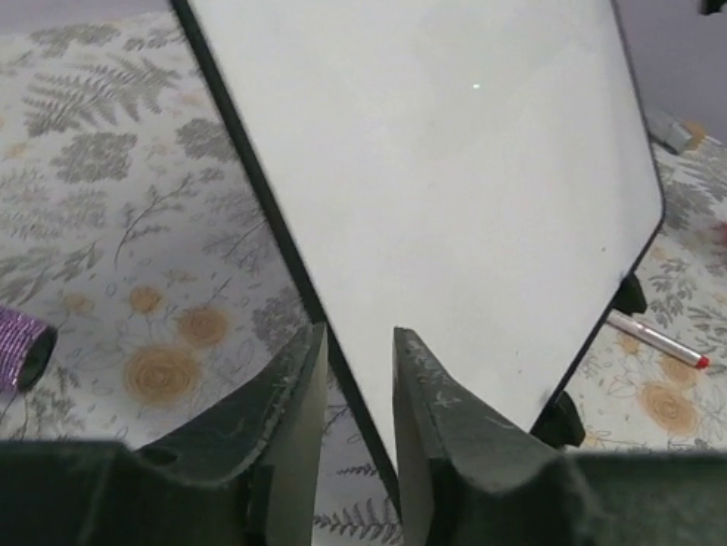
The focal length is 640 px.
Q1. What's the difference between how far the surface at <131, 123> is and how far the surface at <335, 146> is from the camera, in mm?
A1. 250 mm

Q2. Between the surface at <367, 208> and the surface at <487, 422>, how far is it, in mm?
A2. 178 mm

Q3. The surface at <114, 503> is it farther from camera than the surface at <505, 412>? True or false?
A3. False

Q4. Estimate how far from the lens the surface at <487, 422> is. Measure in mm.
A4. 90 mm

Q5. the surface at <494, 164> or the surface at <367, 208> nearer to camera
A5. The surface at <367, 208>

